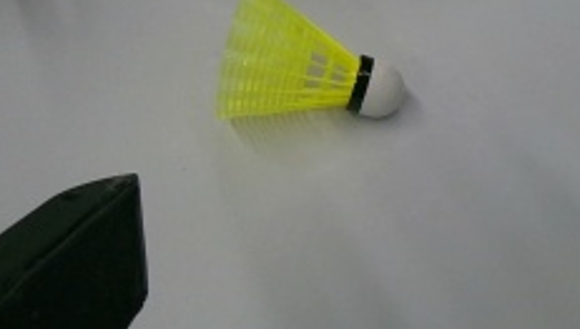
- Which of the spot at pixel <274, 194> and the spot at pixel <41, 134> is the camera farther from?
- My answer is the spot at pixel <41, 134>.
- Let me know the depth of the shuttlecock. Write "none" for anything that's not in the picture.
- 9.2 in from the camera.
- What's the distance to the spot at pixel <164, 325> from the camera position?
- 8.4 in or so.
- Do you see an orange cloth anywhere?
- No.
